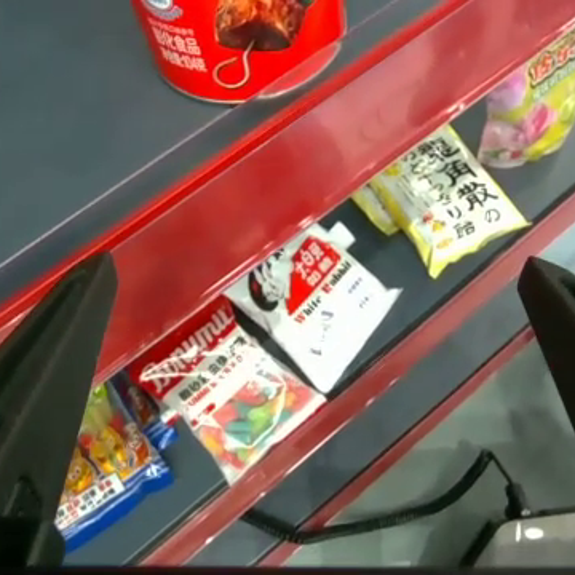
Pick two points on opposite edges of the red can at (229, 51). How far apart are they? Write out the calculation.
True size ≈ 5.6 cm
Endpoints: (154, 51), (336, 51)
Size in pixels = 336 − 154 = 182 px
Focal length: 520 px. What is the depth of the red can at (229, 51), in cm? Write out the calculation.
Depth = focal length × true size / size in pixels = 520 × 5.6 / 182 = 16.0 cm
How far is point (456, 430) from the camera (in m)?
0.98
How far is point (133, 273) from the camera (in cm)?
16.0
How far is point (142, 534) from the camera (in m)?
0.50
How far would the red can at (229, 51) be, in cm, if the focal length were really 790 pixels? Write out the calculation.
Depth = focal length × true size / size in pixels = 790 × 5.6 / 182 = 24.3 cm
